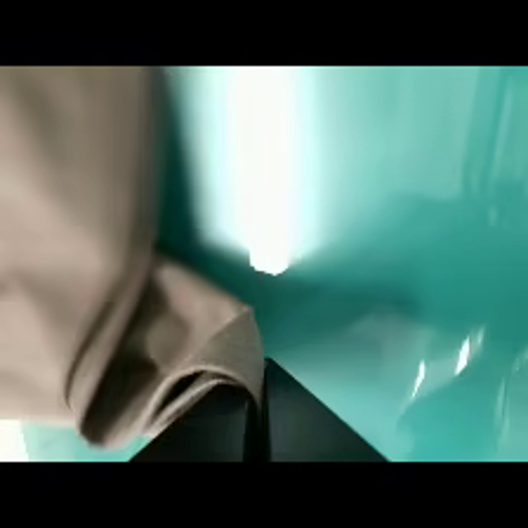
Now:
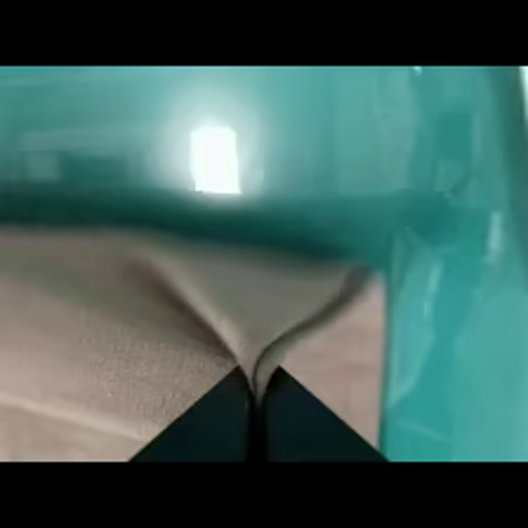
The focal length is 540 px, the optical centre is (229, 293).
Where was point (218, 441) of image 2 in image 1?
on the gripper
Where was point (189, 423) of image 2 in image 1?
on the gripper
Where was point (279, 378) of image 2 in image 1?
on the gripper
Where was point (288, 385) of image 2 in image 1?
on the gripper
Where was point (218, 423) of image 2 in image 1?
on the gripper
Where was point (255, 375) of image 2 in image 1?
on the gripper
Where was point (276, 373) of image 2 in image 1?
on the gripper
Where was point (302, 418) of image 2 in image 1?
on the gripper
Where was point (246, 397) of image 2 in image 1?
on the gripper
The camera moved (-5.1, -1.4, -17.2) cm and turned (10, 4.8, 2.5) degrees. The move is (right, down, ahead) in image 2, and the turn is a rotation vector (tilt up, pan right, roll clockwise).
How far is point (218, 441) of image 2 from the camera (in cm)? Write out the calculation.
Same point in image 1: it moves with the camera, so can't triangulate
Estimated depth ≈ 11.1 cm
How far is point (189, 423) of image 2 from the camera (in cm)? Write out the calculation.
Same point in image 1: it moves with the camera, so can't triangulate
Estimated depth ≈ 11.9 cm
